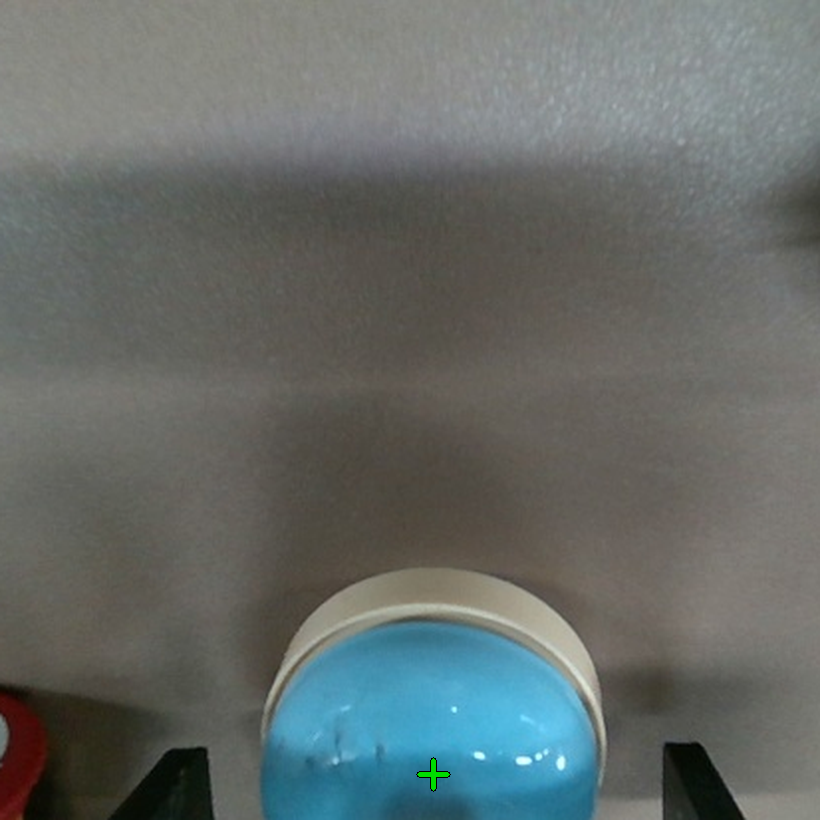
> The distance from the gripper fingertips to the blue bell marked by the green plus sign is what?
1.9 inches
